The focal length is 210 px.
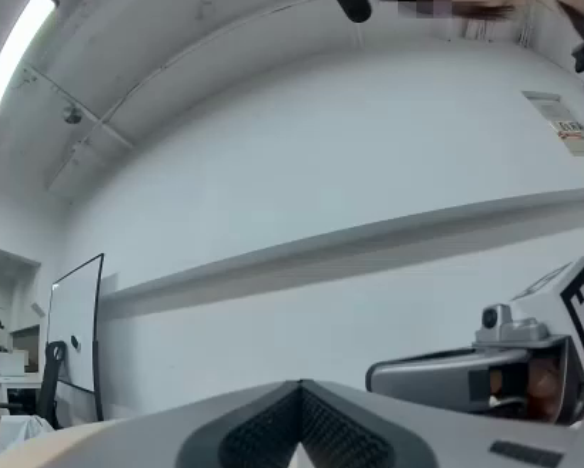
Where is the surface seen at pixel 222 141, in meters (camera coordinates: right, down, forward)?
(-0.465, -0.636, 1.418)

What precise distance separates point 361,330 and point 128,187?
84.92 inches

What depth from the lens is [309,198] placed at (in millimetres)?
977

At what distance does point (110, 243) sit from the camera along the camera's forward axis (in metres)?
1.47

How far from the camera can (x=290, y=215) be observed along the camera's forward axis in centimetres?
96.6

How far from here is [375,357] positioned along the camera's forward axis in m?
0.71

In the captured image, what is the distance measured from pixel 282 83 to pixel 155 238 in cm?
142.2

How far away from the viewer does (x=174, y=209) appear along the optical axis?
1.29 meters

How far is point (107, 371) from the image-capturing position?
116.6 cm

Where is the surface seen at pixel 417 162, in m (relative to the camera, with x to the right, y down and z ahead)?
(0.555, -0.339, 0.892)

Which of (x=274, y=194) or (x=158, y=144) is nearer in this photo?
(x=274, y=194)

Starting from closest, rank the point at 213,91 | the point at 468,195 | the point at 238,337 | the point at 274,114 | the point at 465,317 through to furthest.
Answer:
1. the point at 465,317
2. the point at 468,195
3. the point at 238,337
4. the point at 274,114
5. the point at 213,91

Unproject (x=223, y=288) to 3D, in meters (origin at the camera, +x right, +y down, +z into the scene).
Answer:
(-0.369, 0.281, 1.094)

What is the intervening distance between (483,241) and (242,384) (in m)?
1.30

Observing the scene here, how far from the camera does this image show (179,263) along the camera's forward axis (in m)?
1.07

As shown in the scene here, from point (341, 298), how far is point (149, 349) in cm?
124.8

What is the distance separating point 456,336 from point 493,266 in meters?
0.35

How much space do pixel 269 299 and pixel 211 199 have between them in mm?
653

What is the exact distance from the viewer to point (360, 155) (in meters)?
1.00

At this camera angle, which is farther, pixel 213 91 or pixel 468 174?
pixel 213 91

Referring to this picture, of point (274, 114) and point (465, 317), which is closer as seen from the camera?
point (465, 317)

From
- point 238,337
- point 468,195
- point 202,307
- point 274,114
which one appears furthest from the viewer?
point 274,114

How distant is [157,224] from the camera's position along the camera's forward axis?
1298mm
